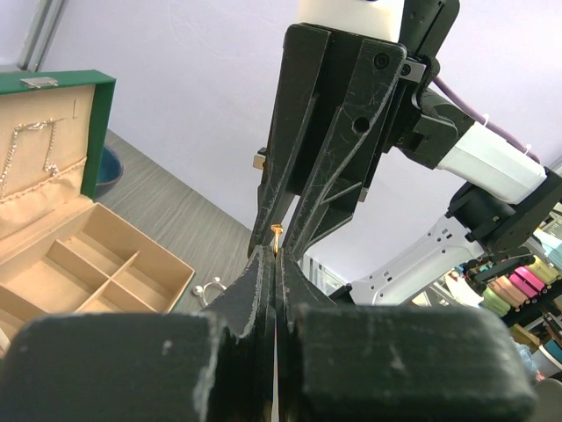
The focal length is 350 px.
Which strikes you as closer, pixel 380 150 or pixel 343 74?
pixel 343 74

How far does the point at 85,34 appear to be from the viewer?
0.69 meters

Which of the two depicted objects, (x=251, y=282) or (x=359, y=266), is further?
(x=359, y=266)

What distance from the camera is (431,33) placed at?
9.82 inches

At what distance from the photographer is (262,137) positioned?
2.441 feet

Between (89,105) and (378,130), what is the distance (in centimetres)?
35.7

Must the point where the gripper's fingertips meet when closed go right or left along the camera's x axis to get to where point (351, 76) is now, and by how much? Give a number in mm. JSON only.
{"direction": "right", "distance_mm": 39}

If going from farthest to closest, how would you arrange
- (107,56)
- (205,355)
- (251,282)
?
(107,56) → (251,282) → (205,355)

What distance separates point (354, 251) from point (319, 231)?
700 millimetres

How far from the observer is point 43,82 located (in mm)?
291

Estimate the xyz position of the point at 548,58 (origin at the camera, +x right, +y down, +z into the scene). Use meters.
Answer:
(0.488, -0.283, 0.625)

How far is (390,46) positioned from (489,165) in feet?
0.90

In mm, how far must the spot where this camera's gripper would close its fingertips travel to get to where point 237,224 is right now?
647

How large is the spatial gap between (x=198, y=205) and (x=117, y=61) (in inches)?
13.43

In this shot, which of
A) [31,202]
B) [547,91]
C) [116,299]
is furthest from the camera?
[547,91]

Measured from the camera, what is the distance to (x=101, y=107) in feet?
1.34

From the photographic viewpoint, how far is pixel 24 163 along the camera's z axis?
0.34 meters

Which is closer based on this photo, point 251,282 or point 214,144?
point 251,282

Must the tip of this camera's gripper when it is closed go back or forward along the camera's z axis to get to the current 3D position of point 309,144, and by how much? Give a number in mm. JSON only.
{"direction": "forward", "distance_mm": 56}

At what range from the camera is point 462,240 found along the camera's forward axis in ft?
1.53

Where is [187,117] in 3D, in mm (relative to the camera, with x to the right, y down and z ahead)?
(-203, -206, 742)

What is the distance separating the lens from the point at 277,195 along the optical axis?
167 millimetres

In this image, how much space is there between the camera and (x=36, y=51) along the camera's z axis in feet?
2.31

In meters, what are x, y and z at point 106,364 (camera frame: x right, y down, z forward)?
(-0.016, 0.014, 0.030)

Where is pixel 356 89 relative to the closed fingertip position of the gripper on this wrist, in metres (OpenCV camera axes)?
(0.041, -0.081, 0.024)

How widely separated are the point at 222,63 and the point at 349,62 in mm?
576

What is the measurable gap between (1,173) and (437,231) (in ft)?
1.71
